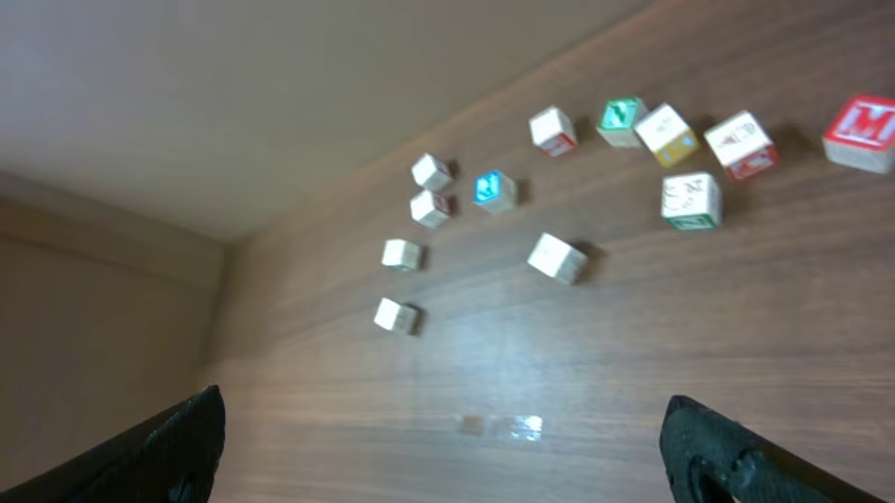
Query: sideways + vertical offset from gripper axis to the cat cube at [859, 139]
Result: right by 0.241 m, up by 0.022 m
Query: What forward advance puts the fingertips level with the cat cube at [859, 139]?
Result: around 0.194 m
